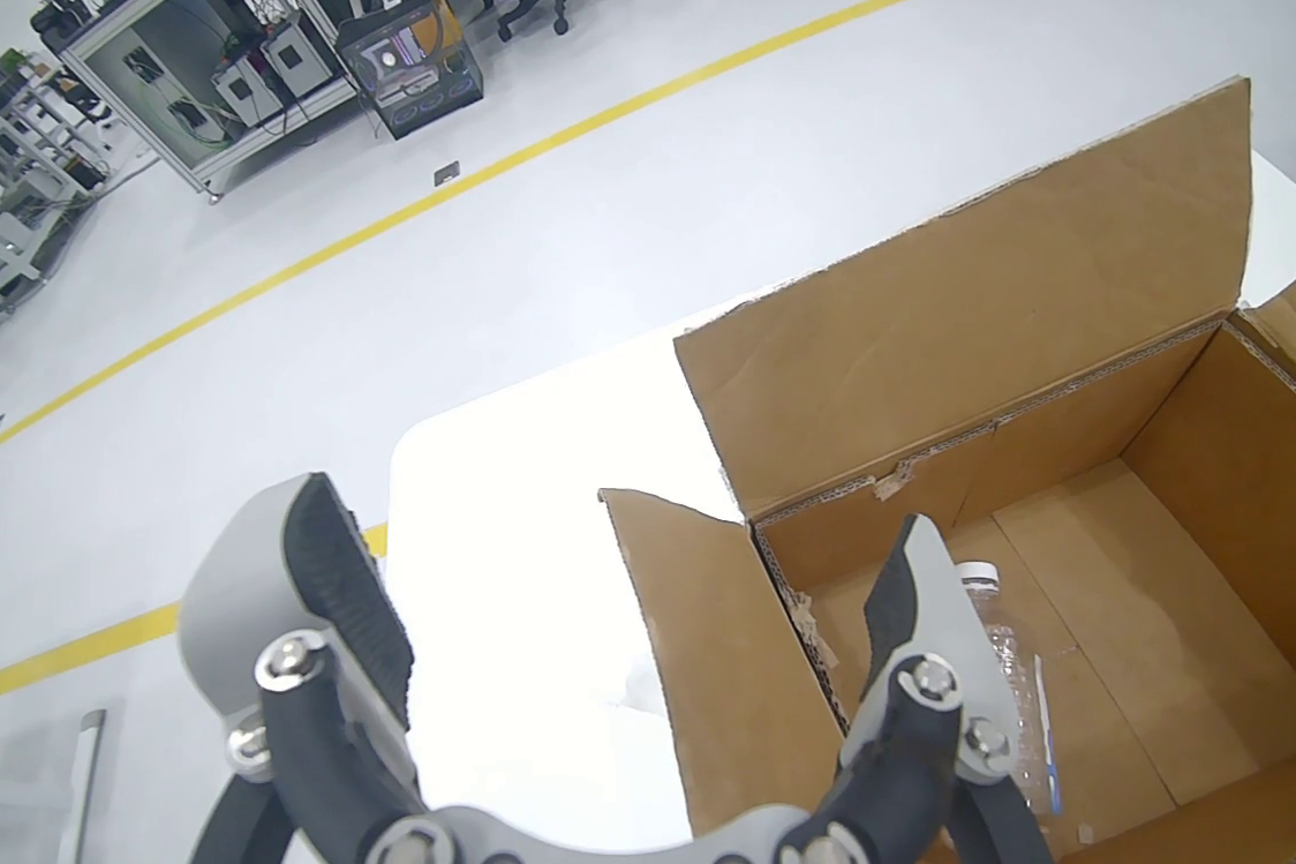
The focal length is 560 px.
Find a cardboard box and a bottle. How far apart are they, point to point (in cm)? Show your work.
Cardboard box: pixel (1040, 372), depth ≈ 29.3 cm
Bottle: pixel (1035, 773), depth ≈ 31.0 cm
Difference across the image ≈ 23.1 cm
Depth difference = 31.0 − 29.3 = 1.7 cm
Straight-line distance = √(difference across the image² + depth difference²) = √(23.1² + 1.7²) = 23.2 cm
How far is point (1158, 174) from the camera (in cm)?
24.2
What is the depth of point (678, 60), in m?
2.059
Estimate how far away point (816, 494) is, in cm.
32.3
